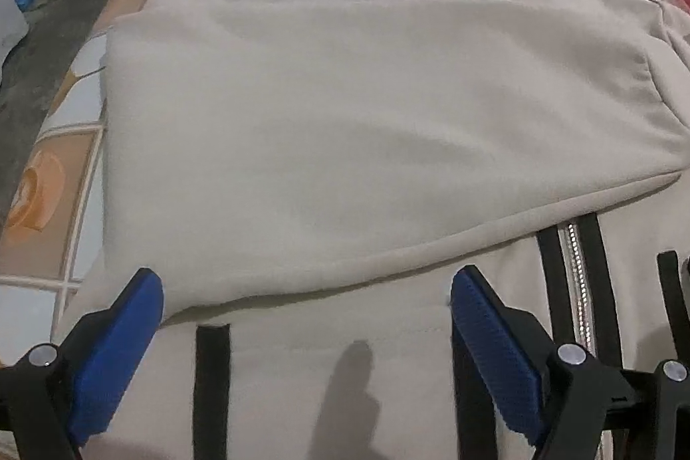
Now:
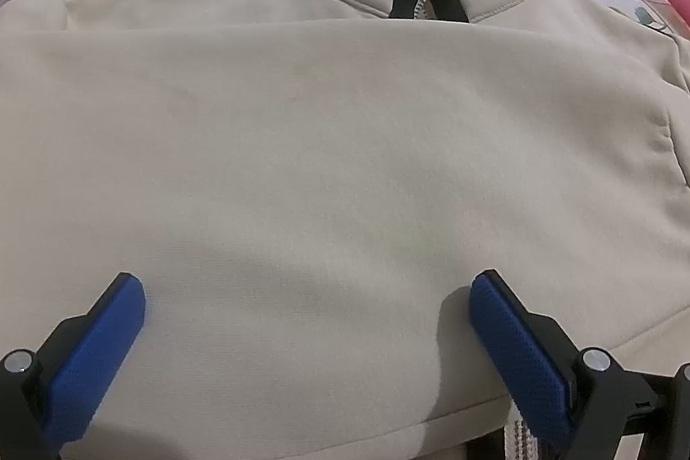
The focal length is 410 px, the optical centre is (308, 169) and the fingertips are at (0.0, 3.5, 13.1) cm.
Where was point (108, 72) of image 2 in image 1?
[277, 32]
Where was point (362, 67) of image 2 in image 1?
[446, 28]
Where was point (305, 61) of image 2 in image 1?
[412, 25]
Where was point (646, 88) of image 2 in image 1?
[629, 39]
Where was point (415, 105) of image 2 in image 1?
[482, 50]
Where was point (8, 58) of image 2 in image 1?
[188, 23]
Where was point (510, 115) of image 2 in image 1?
[538, 56]
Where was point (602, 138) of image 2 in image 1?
[600, 72]
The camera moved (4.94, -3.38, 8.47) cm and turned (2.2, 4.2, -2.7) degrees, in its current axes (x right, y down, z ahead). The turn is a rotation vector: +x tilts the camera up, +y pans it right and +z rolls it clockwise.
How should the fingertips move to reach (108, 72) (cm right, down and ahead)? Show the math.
Same point in image 1: (277, 32)
Lens distortion: too large to triangulate
Depth by eye ≈ 14.9 cm
Right of the camera ≈ -8.1 cm
Down from the camera ≈ -4.0 cm
Offset = (right, down, depth) - fingertips = (-8.1, -4.0, 14.9) - (0.0, 3.5, 13.1) = (-8.1, -7.5, 1.8) cm
Between the fingers? no
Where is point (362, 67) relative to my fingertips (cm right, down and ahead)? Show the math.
Same point in image 1: (446, 28)
Lens distortion: too large to triangulate
Depth by eye ≈ 15.3 cm
Right of the camera = (x - centre x) · depth / focal length = (362 - 308) · 15.3 / 410 = 2.0 cm
Down from the camera = (y - centre y) · depth / focal length = (67 - 169) · 15.3 / 410 = -3.8 cm
Offset = (right, down, depth) - fingertips = (2.0, -3.8, 15.3) - (0.0, 3.5, 13.1) = (2.0, -7.3, 2.2) cm
Between the fingers? no
